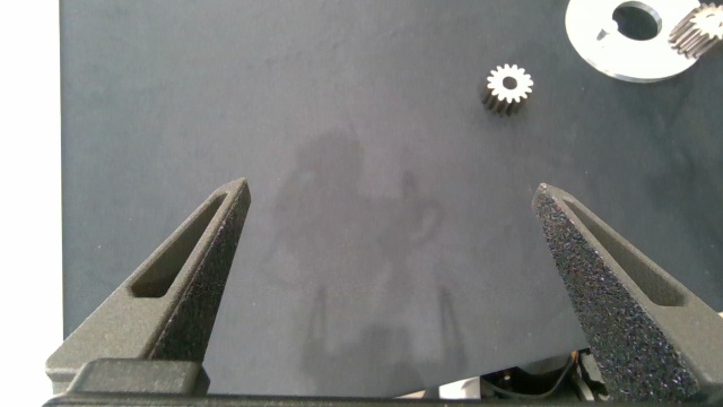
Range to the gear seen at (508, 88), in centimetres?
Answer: 35.8 centimetres.
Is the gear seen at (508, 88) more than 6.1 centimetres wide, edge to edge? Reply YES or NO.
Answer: NO.
